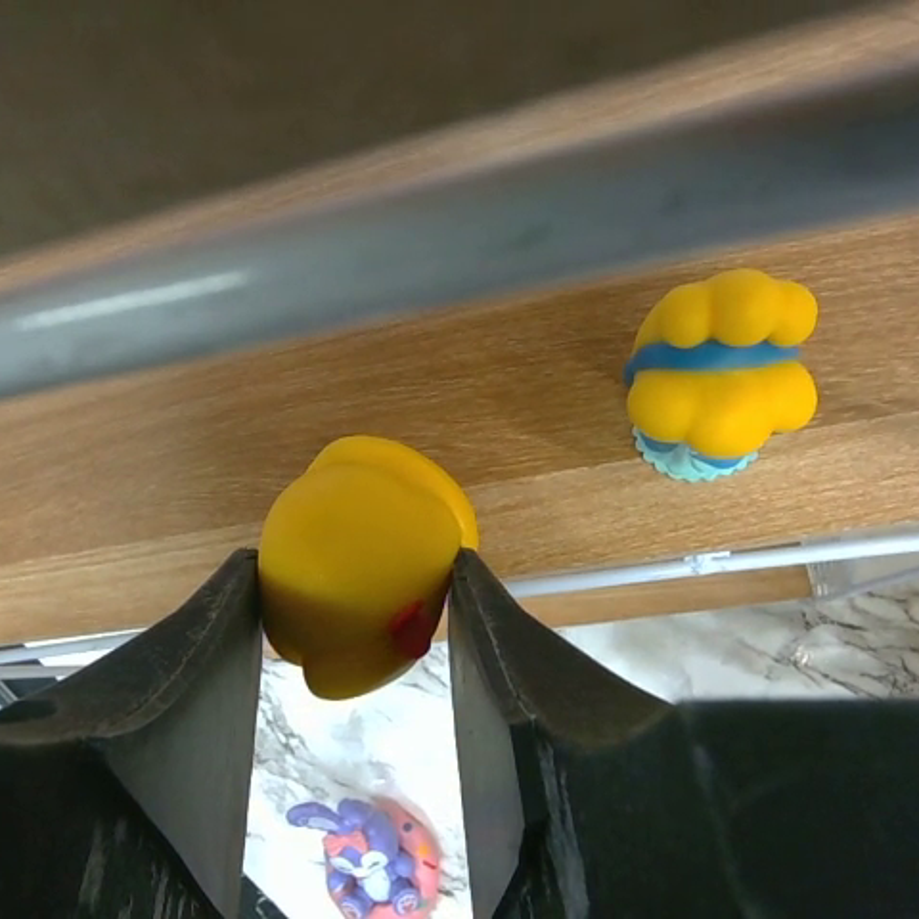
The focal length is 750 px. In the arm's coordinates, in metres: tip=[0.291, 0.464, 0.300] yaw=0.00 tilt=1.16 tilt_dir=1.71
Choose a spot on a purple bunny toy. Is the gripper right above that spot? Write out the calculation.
Purple bunny toy: at (370, 870)
Going straight down, the gripper lands at: (359, 562)
Gap right in the picture ≈ -0.081 m
Gap up in the picture ≈ -0.117 m
Picture right, in the arm's axes = (cos(yaw), sin(yaw)) = (cos(0.00), sin(0.00)) = (1.000, 0.000)
Picture up, in the arm's axes = (-sin(yaw), cos(yaw)) = (0.000, 1.000)
Move = gap right * picture right + gap up * picture up = -0.081 * (1.000, 0.000) + (-0.117) * (0.000, 1.000) = (-0.081, -0.117) m
Goal = tip + move = (0.291, 0.464) + (-0.081, -0.117) = (0.210, 0.347) m
Distance to move = sqrt((-0.081)^2 + (-0.117)^2) = 0.142 m
Lined up (within 0.02 m)? 0.142 >= 0.02, so no
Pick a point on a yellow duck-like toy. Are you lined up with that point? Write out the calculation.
Yellow duck-like toy: at (366, 535)
Going straight down, the gripper lands at: (359, 562)
Gap right in the picture ≈ 0.008 m
Gap up in the picture ≈ 0.001 m
Picture right, in the arm's axes = (cos(yaw), sin(yaw)) = (cos(0.00), sin(0.00)) = (1.000, 0.000)
Picture up, in the arm's axes = (-sin(yaw), cos(yaw)) = (0.000, 1.000)
Move = gap right * picture right + gap up * picture up = 0.008 * (1.000, 0.000) + 0.001 * (0.000, 1.000) = (0.008, 0.001) m
Goal = tip + move = (0.291, 0.464) + (0.008, 0.001) = (0.299, 0.465) m
Distance to move = sqrt(0.008^2 + 0.001^2) = 0.008 m
Lined up (within 0.02 m)? 0.008 < 0.02, so yes
